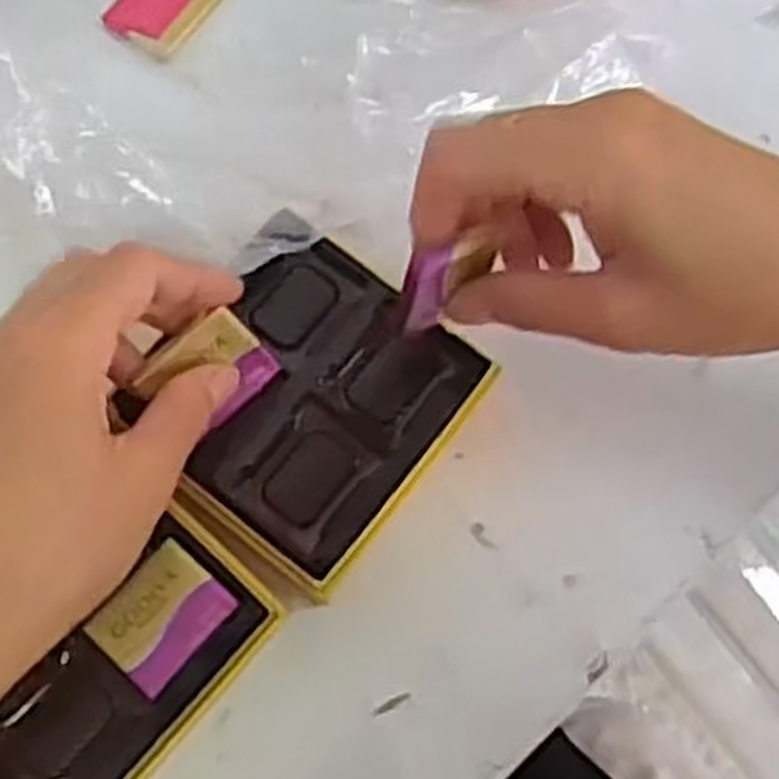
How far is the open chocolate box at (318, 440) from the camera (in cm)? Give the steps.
Endpoints: (399, 292), (220, 530)
Physical size ~ 10.1 cm
Size in pixels = sqrt((399 - 220)**2 + (530 - 292)**2) = 298 px
Focal length ~ 1110 px
Distance from the camera = focal length * physical size / size in pixels = 1110 * 10.1 / 298 = 37.6 cm
